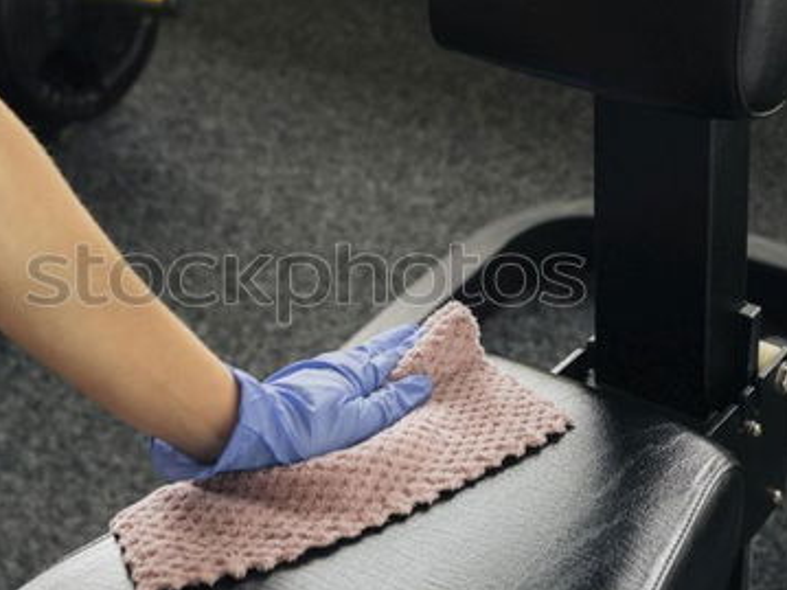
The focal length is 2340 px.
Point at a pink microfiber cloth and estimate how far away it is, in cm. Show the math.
Pixel: (345, 479)
Endpoints: (130, 571), (529, 391)
Apparent span = sqrt((529 - 130)**2 + (571 - 391)**2) = 438 px
Actual span ~ 26.1 cm
Distance = focal length * actual span / apparent span = 2340 * 26.1 / 438 = 139.4 cm
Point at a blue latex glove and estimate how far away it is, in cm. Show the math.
Pixel: (310, 409)
Endpoints: (158, 472), (424, 376)
Apparent span = sqrt((424 - 158)**2 + (472 - 376)**2) = 283 px
Actual span ~ 17.4 cm
Distance = focal length * actual span / apparent span = 2340 * 17.4 / 283 = 143.9 cm
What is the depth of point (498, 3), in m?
1.44
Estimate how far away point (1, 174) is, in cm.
132.6
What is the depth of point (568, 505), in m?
1.38
